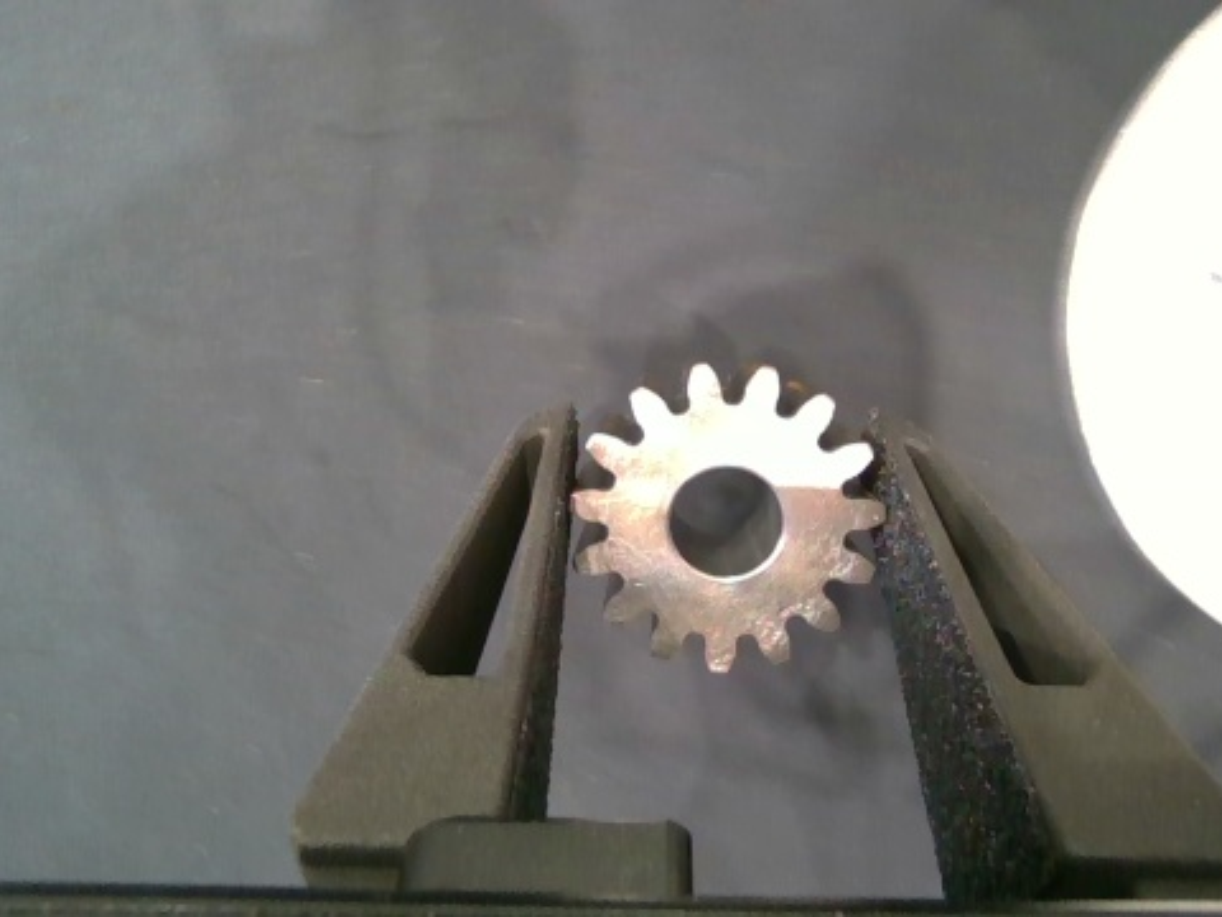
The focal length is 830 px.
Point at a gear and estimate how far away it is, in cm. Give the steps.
Location: (726, 436)
Edge pixels: (728, 403), (728, 668)
Apparent size = 668 - 403 = 265 px
Real size ≈ 3.8 cm
Depth = focal length × real size / apparent size = 830 × 3.8 / 265 = 11.9 cm
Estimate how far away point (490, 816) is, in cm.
6.4
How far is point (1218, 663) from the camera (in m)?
0.158
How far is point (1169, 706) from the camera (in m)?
0.160
